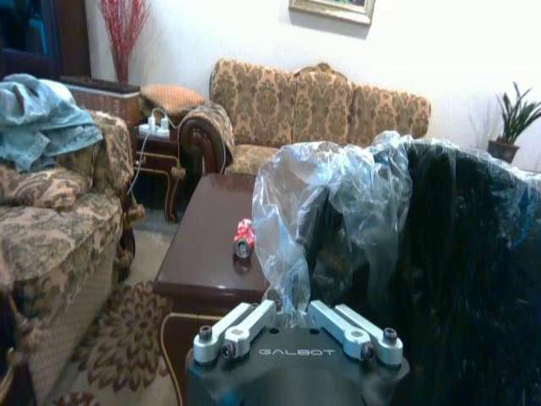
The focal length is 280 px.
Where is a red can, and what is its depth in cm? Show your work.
Pixel: (245, 237)
Edge pixels: (243, 219), (243, 258)
Span in the image = 258 − 219 = 39 px
True span ≈ 13.1 cm
Depth = focal length × true span ÷ span in the image = 280 × 13.1 ÷ 39 = 94.1 cm
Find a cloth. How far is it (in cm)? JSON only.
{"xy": [42, 126], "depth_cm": 114.3}
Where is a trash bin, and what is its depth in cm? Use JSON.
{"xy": [416, 233], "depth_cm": 23.5}
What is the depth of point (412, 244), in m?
0.236
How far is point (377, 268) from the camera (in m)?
0.201
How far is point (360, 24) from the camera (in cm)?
262.3
